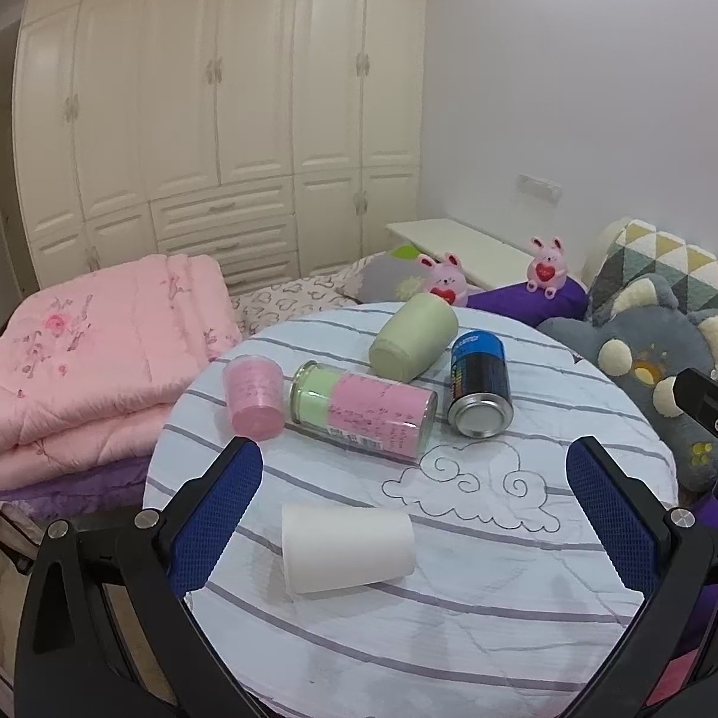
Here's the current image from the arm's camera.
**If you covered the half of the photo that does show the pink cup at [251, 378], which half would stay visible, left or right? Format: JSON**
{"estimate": "right"}

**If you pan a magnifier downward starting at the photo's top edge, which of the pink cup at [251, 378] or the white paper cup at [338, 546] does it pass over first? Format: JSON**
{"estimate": "the pink cup"}

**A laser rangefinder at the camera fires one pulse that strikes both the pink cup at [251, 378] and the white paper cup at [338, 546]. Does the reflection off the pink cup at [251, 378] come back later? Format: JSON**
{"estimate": "yes"}

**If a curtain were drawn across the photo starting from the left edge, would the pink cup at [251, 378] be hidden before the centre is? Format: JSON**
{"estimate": "yes"}

